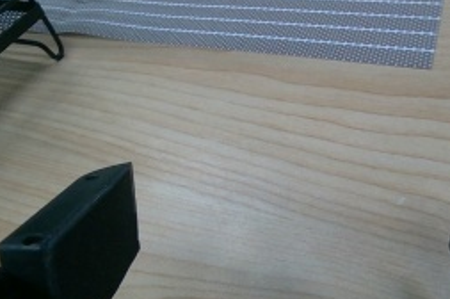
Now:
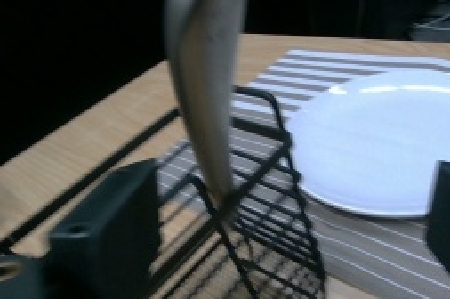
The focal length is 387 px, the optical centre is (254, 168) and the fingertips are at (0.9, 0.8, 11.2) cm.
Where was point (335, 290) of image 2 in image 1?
[76, 46]
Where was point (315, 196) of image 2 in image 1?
out of view
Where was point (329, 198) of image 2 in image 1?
out of view
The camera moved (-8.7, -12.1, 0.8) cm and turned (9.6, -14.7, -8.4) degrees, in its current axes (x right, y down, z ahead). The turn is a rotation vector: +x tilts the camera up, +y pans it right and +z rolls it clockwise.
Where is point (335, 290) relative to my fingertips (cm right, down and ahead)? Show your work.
In image 1: (76, 46)
Lens distortion: small
With the camera's turn undone = (76, 46) rotated by (-9.6, 14.7, 8.4) degrees = (203, 106)
Disparity in y = 106 - 290 = -184 px
Pixels from centre = 106 - 168 = -62 px
Depth = (focal length * move down - pixels from centre * move ahead) / disparity = (387 * (-12.1) - (-62) * 0.8) / (-184) = (-4682.7 - (-49.6)) / (-184) = -4633.1 / (-184) = 25.2 cm
Right of the camera = (x - centre x) * depth / focal length = (335 - 254) * 25.2 / 387 = 5.3 cm
Down from the camera = (y - centre y) * depth / focal length = (290 - 168) * 25.2 / 387 = 7.9 cm
Offset = (right, down, depth) - fingertips = (5.3, 7.9, 25.2) - (0.9, 0.8, 11.2) = (4.4, 7.1, 14.0) cm
Between the fingers? no
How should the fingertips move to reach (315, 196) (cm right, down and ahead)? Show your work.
In image 1: out of view, so can't triangulate
Estimated depth ≈ 29.2 cm
Right of the camera = (x - centre x) * depth / focal length = (315 - 254) * 29.2 / 387 = 4.6 cm
Down from the camera = (y - centre y) * depth / focal length = (196 - 168) * 29.2 / 387 = 2.1 cm
Offset = (right, down, depth) - fingertips = (4.6, 2.1, 29.2) - (0.9, 0.8, 11.2) = (3.7, 1.3, 18.0) cm
Between the fingers? no
